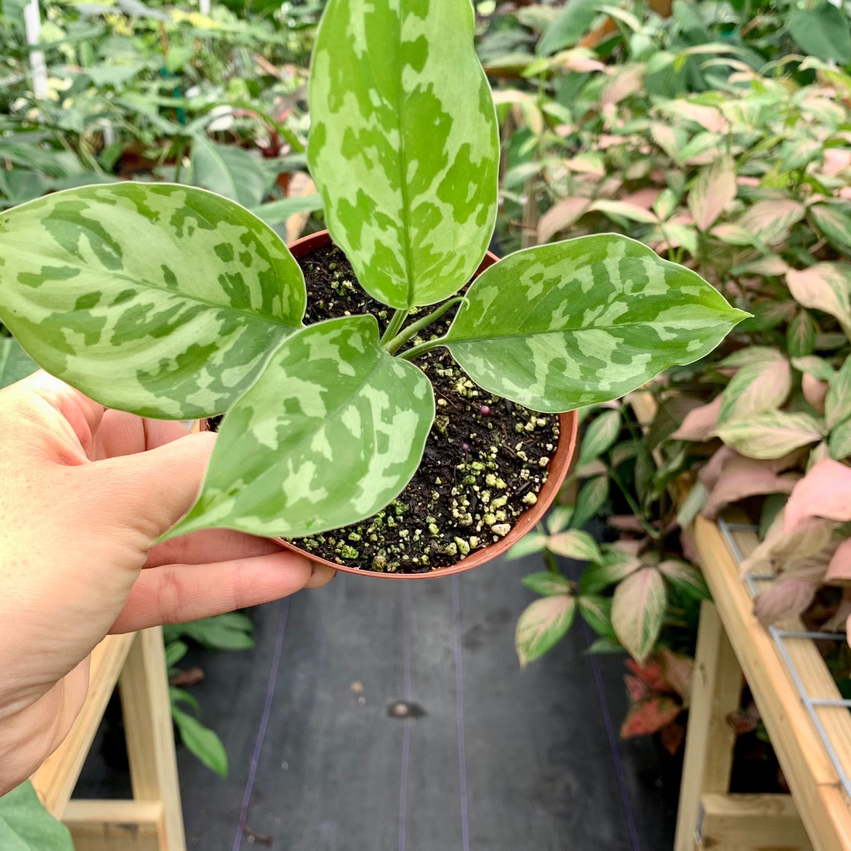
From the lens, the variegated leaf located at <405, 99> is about 0.294 m away.
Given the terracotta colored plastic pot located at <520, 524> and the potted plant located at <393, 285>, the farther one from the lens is the terracotta colored plastic pot.
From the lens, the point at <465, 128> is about 0.295 m away.
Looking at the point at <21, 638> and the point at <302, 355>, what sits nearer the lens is the point at <302, 355>.
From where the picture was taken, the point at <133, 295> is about 0.311 m away.
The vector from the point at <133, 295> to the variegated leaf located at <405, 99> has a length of 0.086 m.
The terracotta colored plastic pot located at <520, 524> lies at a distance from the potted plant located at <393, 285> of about 0.109 m.
